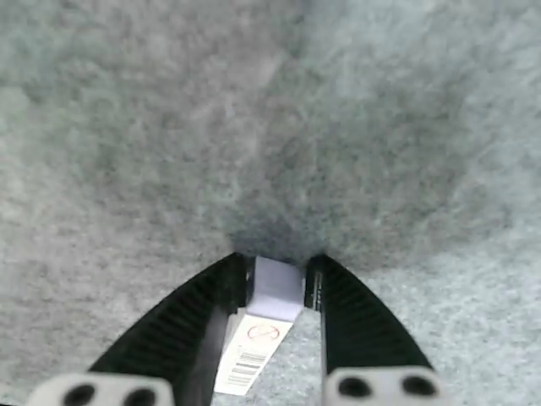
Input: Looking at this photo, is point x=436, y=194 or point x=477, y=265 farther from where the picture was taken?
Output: Farther: point x=477, y=265
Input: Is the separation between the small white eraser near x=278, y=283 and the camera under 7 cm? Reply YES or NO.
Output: NO
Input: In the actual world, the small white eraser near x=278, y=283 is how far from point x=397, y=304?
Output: Approximately 5.1 cm.
